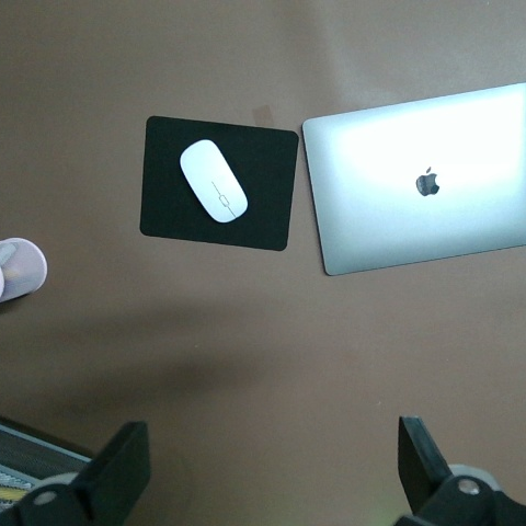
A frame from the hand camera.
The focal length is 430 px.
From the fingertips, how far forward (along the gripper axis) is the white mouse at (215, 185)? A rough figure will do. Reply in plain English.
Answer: The forward offset of the white mouse at (215, 185) from the gripper's fingertips along the gripper's axis is 16 inches.
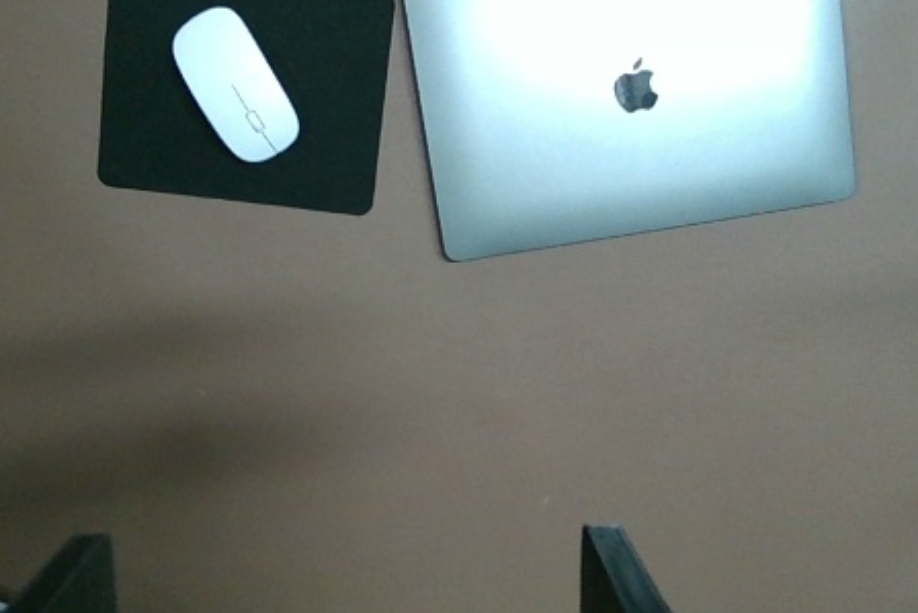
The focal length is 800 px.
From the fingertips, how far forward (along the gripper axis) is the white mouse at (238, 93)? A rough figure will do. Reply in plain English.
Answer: The forward offset of the white mouse at (238, 93) from the gripper's fingertips along the gripper's axis is 16 inches.
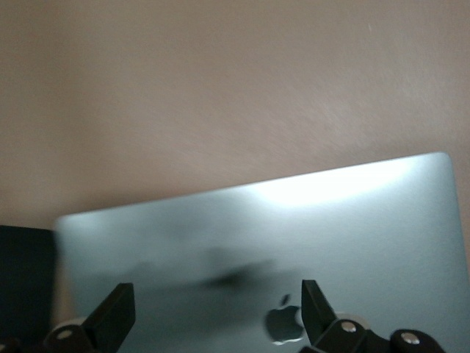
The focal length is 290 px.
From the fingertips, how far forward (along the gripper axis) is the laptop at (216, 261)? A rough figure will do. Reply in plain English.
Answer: The forward offset of the laptop at (216, 261) from the gripper's fingertips along the gripper's axis is 2 inches.
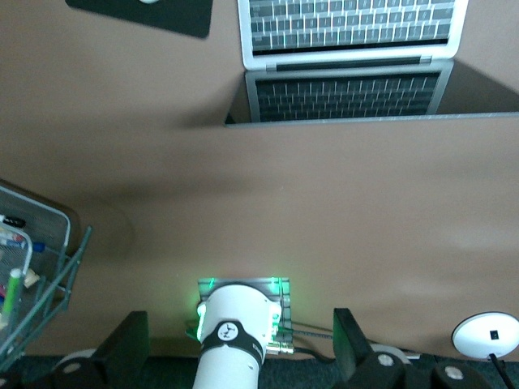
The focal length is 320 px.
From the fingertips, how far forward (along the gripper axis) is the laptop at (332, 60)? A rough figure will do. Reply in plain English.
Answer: The forward offset of the laptop at (332, 60) from the gripper's fingertips along the gripper's axis is 12 inches.
